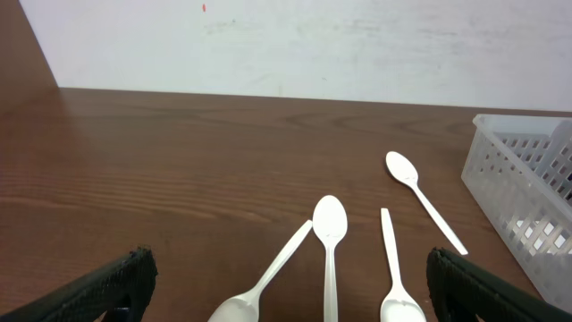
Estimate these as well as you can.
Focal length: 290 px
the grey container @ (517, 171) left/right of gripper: right
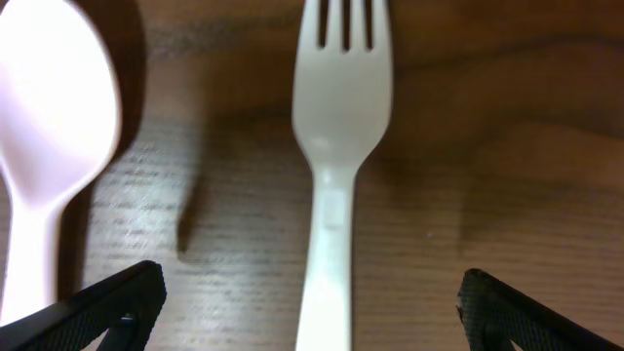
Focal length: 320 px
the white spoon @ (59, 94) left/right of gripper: left
